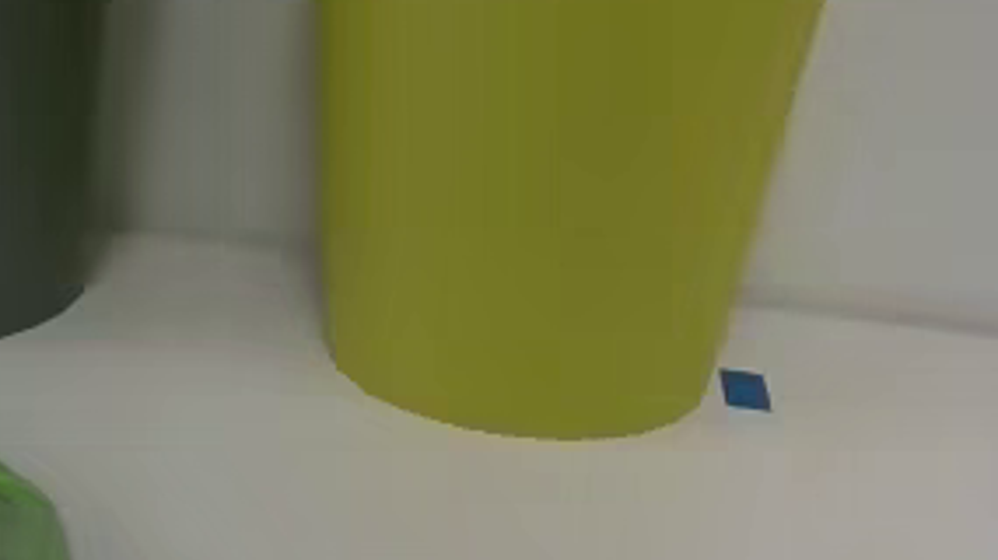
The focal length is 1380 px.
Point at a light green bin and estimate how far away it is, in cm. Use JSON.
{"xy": [565, 50], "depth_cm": 42.9}
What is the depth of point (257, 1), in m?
0.604
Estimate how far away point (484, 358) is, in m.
0.489
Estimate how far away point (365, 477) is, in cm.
46.2
